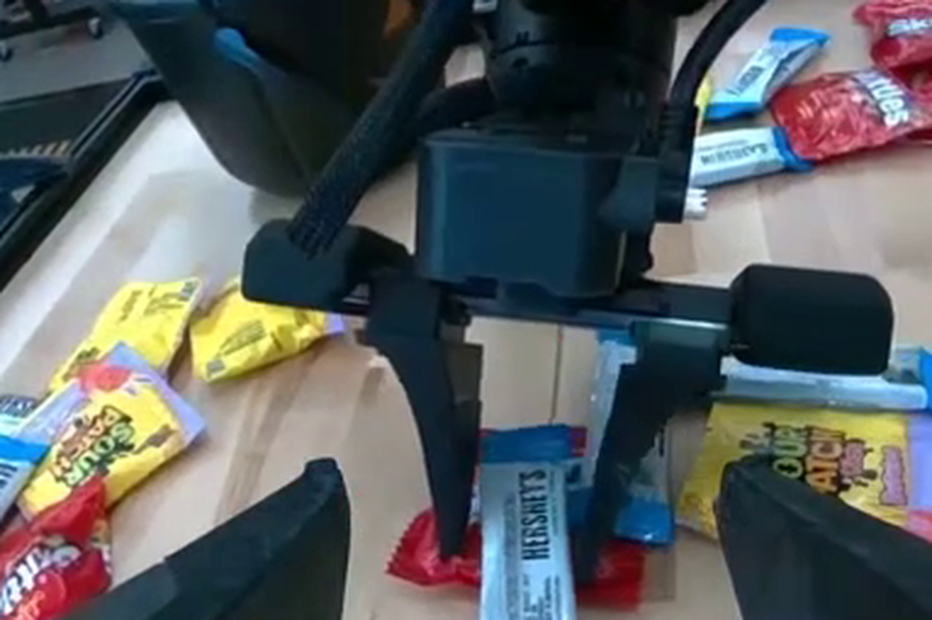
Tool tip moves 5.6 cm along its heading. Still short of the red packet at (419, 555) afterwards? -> Yes
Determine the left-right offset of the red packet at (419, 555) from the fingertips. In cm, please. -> Left: 2.6 cm
